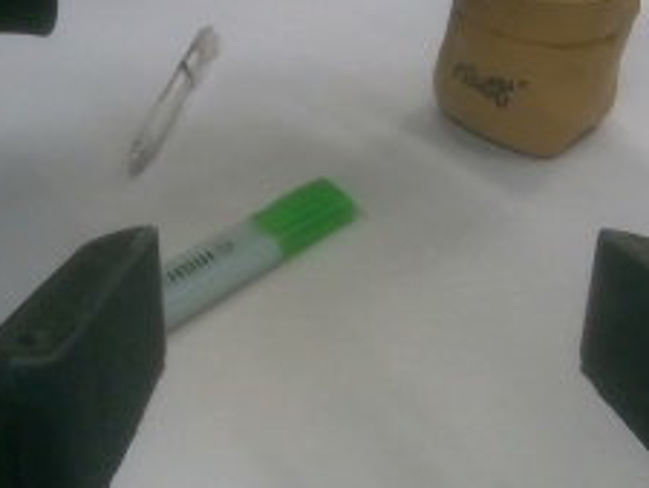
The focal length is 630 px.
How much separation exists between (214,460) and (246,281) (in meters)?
0.072

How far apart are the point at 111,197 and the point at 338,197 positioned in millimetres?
113

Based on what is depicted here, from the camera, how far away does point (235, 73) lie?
0.373 m

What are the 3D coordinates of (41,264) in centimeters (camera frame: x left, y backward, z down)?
(12.2, -26.9, 0.9)

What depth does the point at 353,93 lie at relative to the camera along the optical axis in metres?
0.347

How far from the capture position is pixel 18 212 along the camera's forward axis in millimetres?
296

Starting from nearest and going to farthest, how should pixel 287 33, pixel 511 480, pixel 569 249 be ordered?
pixel 511 480, pixel 569 249, pixel 287 33

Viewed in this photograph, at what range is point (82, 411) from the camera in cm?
7.0

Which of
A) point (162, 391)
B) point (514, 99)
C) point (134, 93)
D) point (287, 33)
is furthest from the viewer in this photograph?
point (287, 33)

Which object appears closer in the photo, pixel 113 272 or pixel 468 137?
pixel 113 272

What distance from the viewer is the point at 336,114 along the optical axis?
0.334m

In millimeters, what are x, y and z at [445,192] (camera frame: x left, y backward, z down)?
(-54, -281, -23)

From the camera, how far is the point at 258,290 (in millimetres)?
249

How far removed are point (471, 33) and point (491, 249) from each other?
98 mm

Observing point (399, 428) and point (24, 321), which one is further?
point (399, 428)

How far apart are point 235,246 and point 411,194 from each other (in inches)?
3.35

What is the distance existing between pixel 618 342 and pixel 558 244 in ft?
0.556

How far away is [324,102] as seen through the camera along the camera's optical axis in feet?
1.125

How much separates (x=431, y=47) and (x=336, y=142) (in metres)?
0.109

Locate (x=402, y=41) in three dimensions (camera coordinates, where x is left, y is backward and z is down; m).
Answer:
(-0.048, -0.386, -0.126)

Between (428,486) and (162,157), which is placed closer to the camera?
(428,486)

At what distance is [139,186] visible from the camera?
0.994 ft

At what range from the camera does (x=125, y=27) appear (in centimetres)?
43.2
